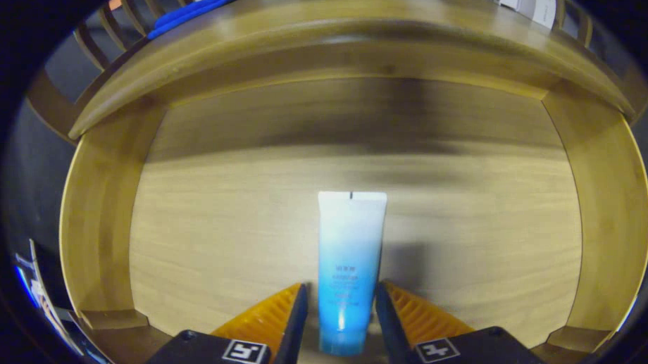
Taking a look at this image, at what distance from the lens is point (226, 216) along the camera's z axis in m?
0.169

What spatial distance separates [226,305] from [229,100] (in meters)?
0.226

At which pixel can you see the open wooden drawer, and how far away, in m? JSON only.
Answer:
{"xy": [224, 222], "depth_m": 0.168}

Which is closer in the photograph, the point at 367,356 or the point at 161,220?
the point at 367,356

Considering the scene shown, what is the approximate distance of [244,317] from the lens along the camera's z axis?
95mm

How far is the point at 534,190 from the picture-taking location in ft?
0.433

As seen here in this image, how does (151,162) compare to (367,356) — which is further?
(151,162)

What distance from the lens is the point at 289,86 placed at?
209 millimetres

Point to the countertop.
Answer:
(344, 7)

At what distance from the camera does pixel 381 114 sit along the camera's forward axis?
180mm

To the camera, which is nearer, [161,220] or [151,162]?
[161,220]

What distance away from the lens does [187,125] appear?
0.707 ft

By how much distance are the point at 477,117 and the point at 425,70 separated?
0.071 meters

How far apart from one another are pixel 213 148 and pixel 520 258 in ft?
0.953

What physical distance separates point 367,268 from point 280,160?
0.377ft

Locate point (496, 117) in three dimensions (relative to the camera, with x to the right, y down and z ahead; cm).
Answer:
(16.3, -7.7, 16.3)

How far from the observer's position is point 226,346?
0.199 ft

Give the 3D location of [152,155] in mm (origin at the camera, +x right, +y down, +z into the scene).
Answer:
(-208, -41, 212)

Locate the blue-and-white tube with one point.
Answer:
(347, 265)

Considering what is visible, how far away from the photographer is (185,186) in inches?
7.34
